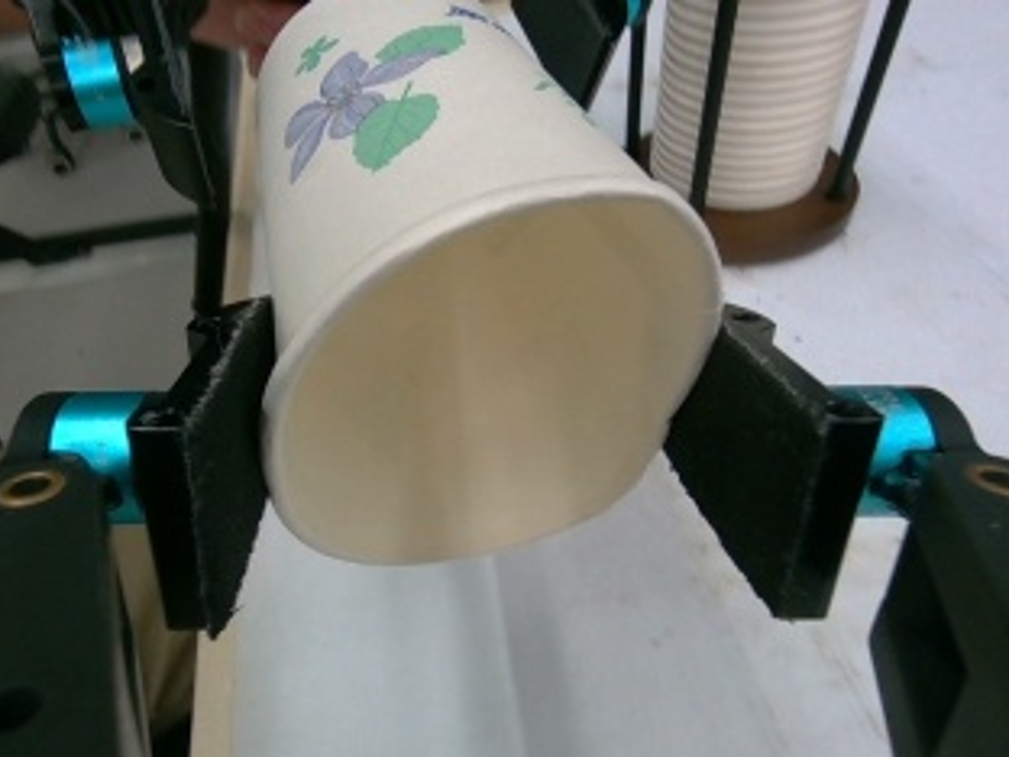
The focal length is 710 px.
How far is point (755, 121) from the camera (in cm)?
27.3
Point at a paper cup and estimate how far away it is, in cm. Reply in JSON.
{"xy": [418, 198], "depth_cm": 7.4}
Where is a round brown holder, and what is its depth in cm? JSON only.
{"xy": [777, 234], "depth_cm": 29.1}
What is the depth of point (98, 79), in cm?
13.3
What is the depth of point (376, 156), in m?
0.08
